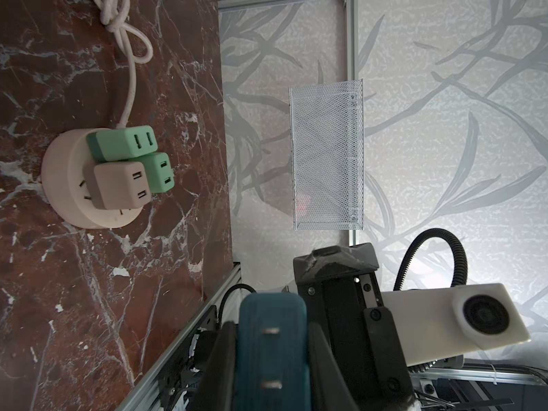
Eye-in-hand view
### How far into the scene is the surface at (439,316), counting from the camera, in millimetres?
Approx. 160mm

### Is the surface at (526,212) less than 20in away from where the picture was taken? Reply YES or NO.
NO

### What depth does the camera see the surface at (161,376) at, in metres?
Approx. 0.363m

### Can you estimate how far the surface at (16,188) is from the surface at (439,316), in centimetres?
Approx. 34.4cm

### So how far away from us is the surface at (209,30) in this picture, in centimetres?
Approx. 57.1cm

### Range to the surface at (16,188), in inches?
Approx. 7.8in

